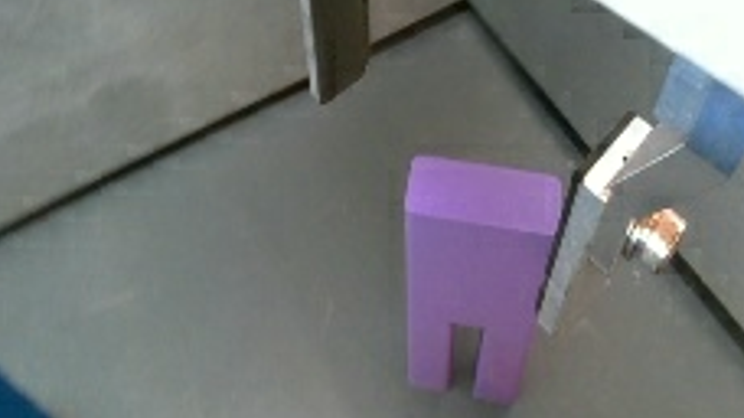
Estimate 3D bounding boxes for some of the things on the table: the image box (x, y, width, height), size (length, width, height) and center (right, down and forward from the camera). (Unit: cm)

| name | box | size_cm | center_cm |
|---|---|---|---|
| purple block | [405, 157, 156, 248] | [5.1, 2.2, 10.0] | [4.2, 3.7, 21.1] |

